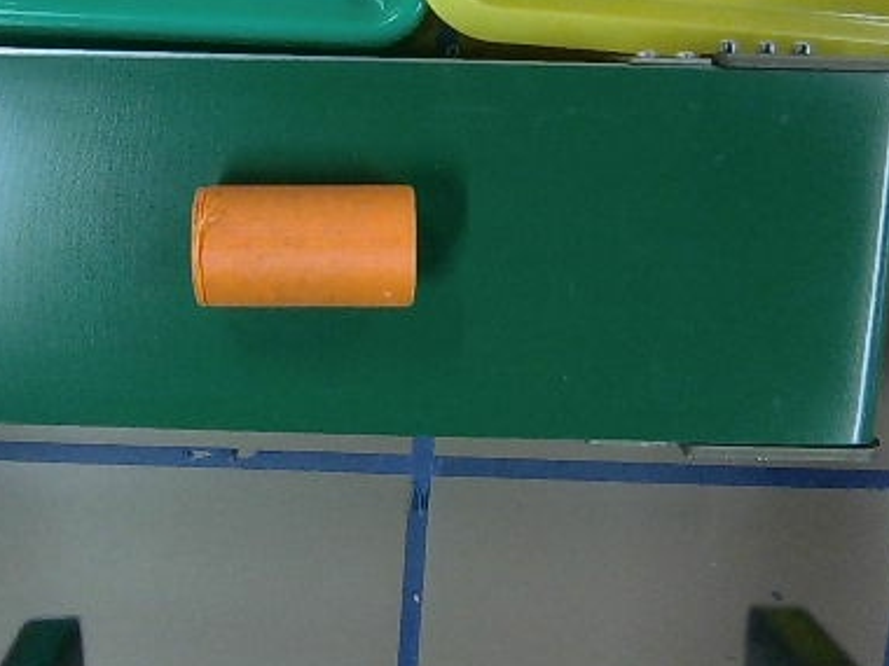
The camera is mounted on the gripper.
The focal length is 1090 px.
true length of the plain orange cylinder at x=272, y=246: 7.8 centimetres
depth of the plain orange cylinder at x=272, y=246: 38.3 centimetres
gripper opening for the plain orange cylinder at x=272, y=246: 4.4 centimetres
